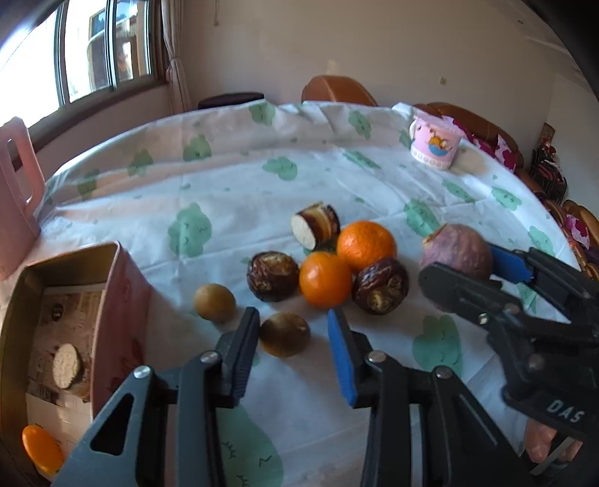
What's the range from the camera to the tin seen at (116, 318) (m)?
0.097 m

Can you estimate how far the small brown fruit seen at (284, 334) is from the tin seen at (116, 318) (m)?
0.097 m

Estimate the camera's range to pixel (109, 281). Give it in m.
0.100 m

